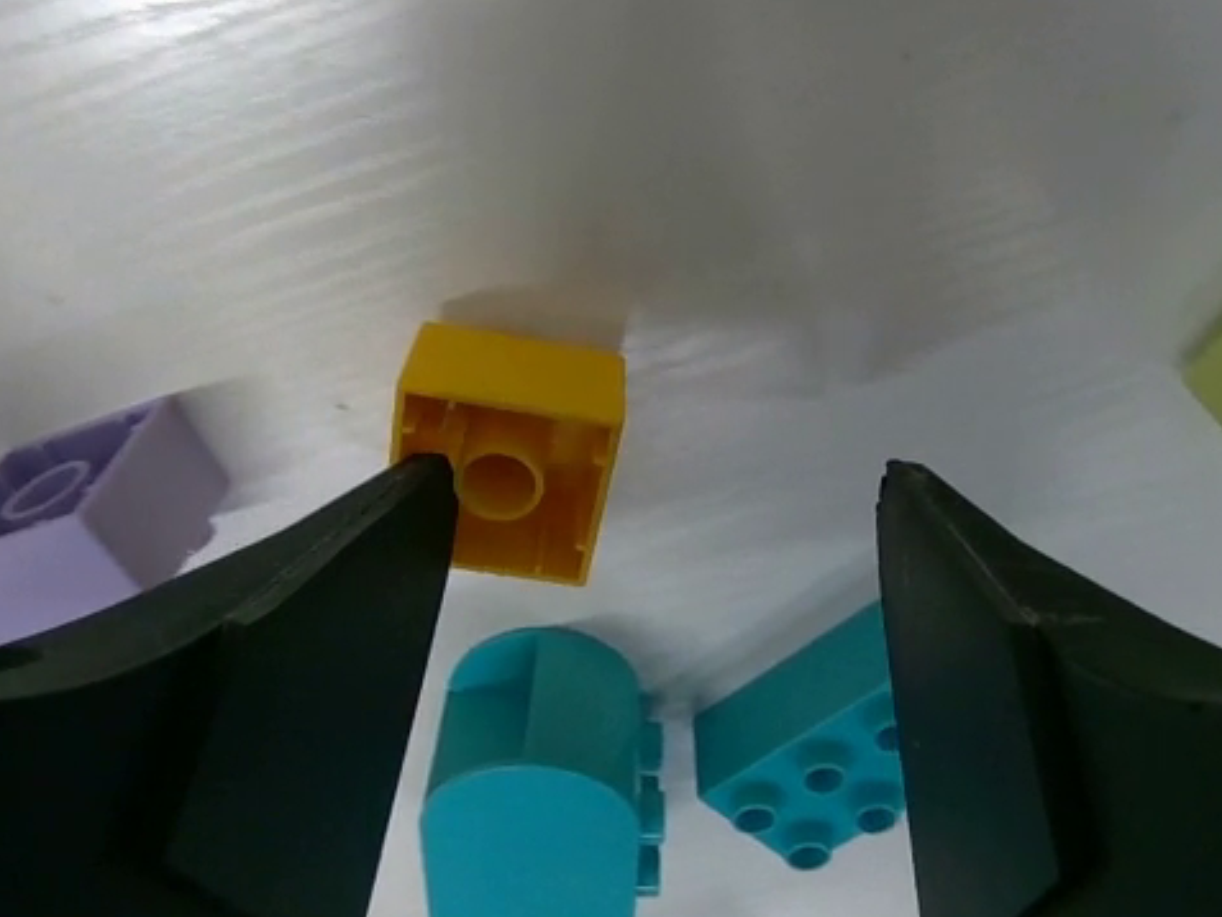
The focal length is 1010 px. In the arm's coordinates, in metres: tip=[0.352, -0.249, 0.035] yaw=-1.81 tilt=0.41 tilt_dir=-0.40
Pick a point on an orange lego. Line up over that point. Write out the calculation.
Orange lego: at (511, 452)
Where the gripper would land: (645, 414)
Offset right in the image ≈ -0.019 m
Offset up in the image ≈ 0.008 m, ignoring height (the point only appears below the landing spot because of the viewpoint)
Image right, in the arm's axes = (cos(yaw), sin(yaw)) = (cos(-1.81), sin(-1.81)) = (-0.237, -0.972)
Image up, in the arm's axes = (-sin(yaw), cos(yaw)) = (0.972, -0.237)
Move = offset right × image right + offset up × image up = -0.019 × (-0.237, -0.972) + 0.008 × (0.972, -0.237) = (0.012, 0.017) m
Goal = tip + move = (0.352, -0.249) + (0.012, 0.017) = (0.364, -0.232) m
Length of the move = √(0.012² + 0.017²) = 0.021 m
Lined up to begin with (within 0.02 m)? 0.021 ≥ 0.02, so no
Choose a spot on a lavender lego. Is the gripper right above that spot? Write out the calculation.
Lavender lego: at (62, 516)
Where the gripper would land: (645, 414)
Offset right in the image ≈ -0.084 m
Offset up in the image ≈ -0.001 m
Image right, in the arm's axes = (cos(yaw), sin(yaw)) = (cos(-1.81), sin(-1.81)) = (-0.237, -0.972)
Image up, in the arm's axes = (-sin(yaw), cos(yaw)) = (0.972, -0.237)
Move = offset right × image right + offset up × image up = -0.084 × (-0.237, -0.972) + (-0.001) × (0.972, -0.237) = (0.019, 0.082) m
Goal = tip + move = (0.352, -0.249) + (0.019, 0.082) = (0.371, -0.167) m
Length of the move = √(0.019² + 0.082²) = 0.084 m
Lined up (within 0.02 m)? 0.084 ≥ 0.02, so no
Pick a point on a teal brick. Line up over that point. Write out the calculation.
Teal brick: at (805, 759)
Where the gripper would land: (645, 414)
Offset right in the image ≈ 0.028 m
Offset up in the image ≈ -0.062 m
Image right, in the arm's axes = (cos(yaw), sin(yaw)) = (cos(-1.81), sin(-1.81)) = (-0.237, -0.972)
Image up, in the arm's axes = (-sin(yaw), cos(yaw)) = (0.972, -0.237)
Move = offset right × image right + offset up × image up = 0.028 × (-0.237, -0.972) + (-0.062) × (0.972, -0.237) = (-0.067, -0.013) m
Goal = tip + move = (0.352, -0.249) + (-0.067, -0.013) = (0.285, -0.262) m
Length of the move = √((-0.067)² + (-0.013)²) = 0.068 m
Lined up to begin with (within 0.02 m)? 0.068 ≥ 0.02, so no
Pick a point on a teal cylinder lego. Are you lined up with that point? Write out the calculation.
Teal cylinder lego: at (541, 797)
Where the gripper would land: (645, 414)
Offset right in the image ≈ -0.019 m
Offset up in the image ≈ -0.057 m
Image right, in the arm's axes = (cos(yaw), sin(yaw)) = (cos(-1.81), sin(-1.81)) = (-0.237, -0.972)
Image up, in the arm's axes = (-sin(yaw), cos(yaw)) = (0.972, -0.237)
Move = offset right × image right + offset up × image up = -0.019 × (-0.237, -0.972) + (-0.057) × (0.972, -0.237) = (-0.051, 0.032) m
Goal = tip + move = (0.352, -0.249) + (-0.051, 0.032) = (0.301, -0.217) m
Length of the move = √((-0.051)² + 0.032²) = 0.060 m
Lined up (within 0.02 m)? 0.060 ≥ 0.02, so no
